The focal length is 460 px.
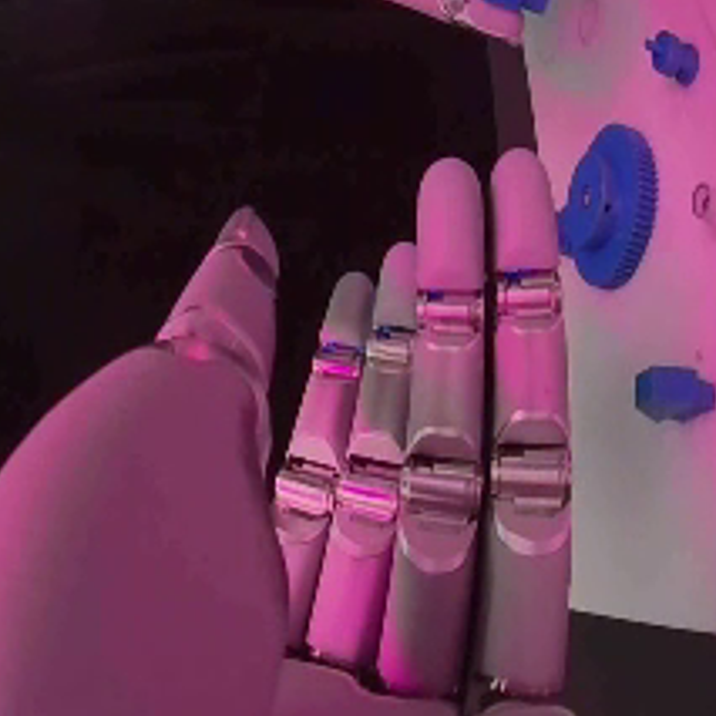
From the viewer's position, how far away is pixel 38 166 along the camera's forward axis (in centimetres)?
64.5

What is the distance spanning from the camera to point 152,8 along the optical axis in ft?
2.368

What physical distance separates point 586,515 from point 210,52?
2.560 ft

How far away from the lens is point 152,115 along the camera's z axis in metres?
0.679

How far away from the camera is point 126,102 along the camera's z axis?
67.9 cm

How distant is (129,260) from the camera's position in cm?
63.1

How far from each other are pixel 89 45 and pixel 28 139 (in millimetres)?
193

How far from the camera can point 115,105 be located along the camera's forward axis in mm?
677

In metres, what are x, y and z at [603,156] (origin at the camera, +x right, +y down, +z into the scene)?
(0.120, -0.075, 0.202)

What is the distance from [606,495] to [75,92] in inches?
35.37

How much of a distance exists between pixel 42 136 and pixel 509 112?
760 mm

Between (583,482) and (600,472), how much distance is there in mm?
17

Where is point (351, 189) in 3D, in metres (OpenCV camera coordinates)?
(-0.005, -0.201, 0.681)

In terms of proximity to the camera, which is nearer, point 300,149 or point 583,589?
point 583,589

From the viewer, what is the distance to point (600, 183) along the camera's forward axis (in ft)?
0.658

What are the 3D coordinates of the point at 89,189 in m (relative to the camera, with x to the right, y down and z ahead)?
(-0.430, -0.233, 0.645)

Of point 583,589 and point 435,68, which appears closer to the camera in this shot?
point 583,589

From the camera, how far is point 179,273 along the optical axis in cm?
63.3

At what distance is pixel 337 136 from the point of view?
2.286ft

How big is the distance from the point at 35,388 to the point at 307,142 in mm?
530

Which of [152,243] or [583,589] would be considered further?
[152,243]
